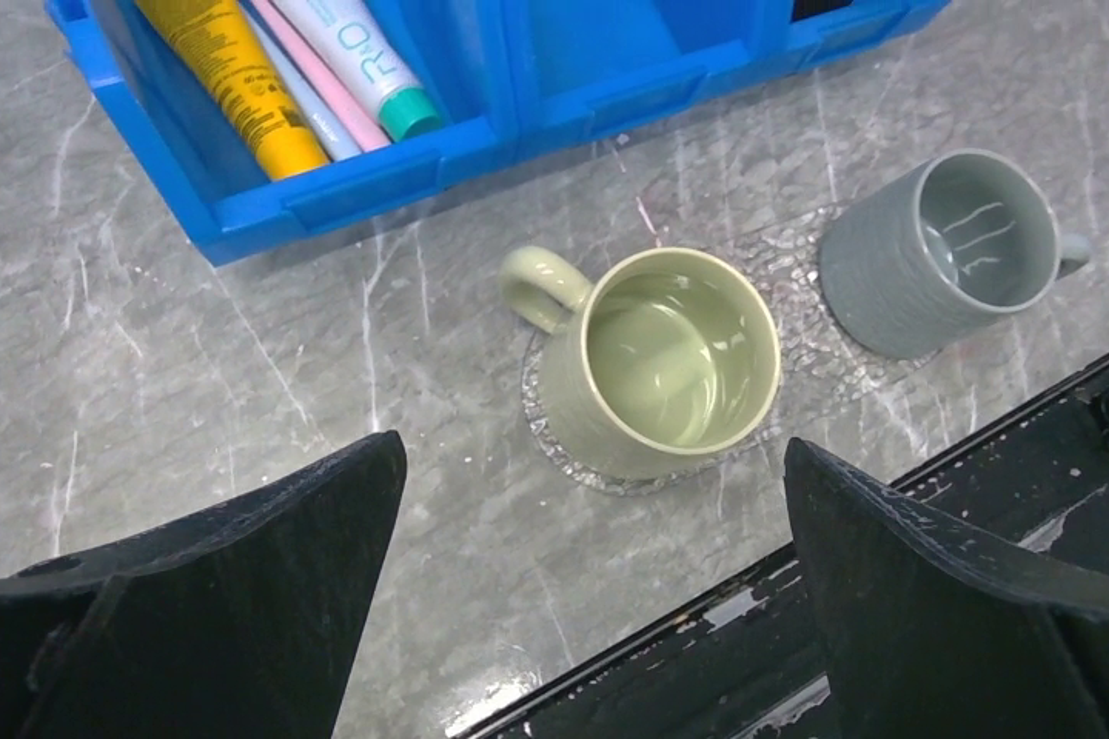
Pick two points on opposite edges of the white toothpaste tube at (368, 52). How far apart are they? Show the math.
True size ≈ 3.2 cm
Endpoints: (339, 77), (386, 38)
Apparent size = √((386 − 339)² + (77 − 38)²) = 61 px
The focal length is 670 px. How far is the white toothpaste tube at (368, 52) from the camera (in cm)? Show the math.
Distance = focal length × true size / apparent size = 670 × 3.2 / 61 = 35.1 cm
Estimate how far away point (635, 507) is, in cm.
35.7
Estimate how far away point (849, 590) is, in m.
0.11
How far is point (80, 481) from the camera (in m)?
0.29
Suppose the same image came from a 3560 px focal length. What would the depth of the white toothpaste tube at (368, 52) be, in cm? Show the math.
Distance = focal length × true size / apparent size = 3560 × 3.2 / 61 = 186.8 cm
